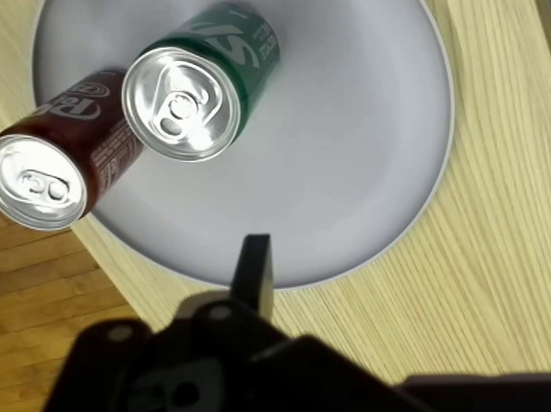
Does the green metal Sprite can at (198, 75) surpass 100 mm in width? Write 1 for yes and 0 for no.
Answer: 0
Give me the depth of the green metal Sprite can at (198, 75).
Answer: 24.4 cm.
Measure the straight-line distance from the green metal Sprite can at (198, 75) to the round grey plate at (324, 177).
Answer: 15.3 cm.
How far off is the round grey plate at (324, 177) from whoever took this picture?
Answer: 38.0 cm.
